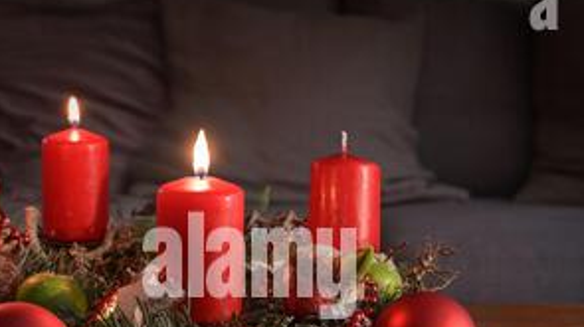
How much distance separates the camera from the burning candle located at [194, 240]? 106.3 centimeters
how far is it the spot at pixel [329, 167] to the spot at pixel [212, 242] 13.5 centimeters
What's the z-distance of the spot at pixel [363, 318] from the camera? 106.8 centimeters
Work out how far the spot at pixel [232, 211] is from the camera's viewpoint. 106.3 centimeters
Using depth, how far is the spot at pixel [232, 211] from the burning candle located at [194, 240]? 2.9 centimeters
What's the camera depth reading for the spot at pixel [212, 242]? 105.4 centimeters
The spot at pixel [329, 167] is how far from the camera? 115.5 centimeters
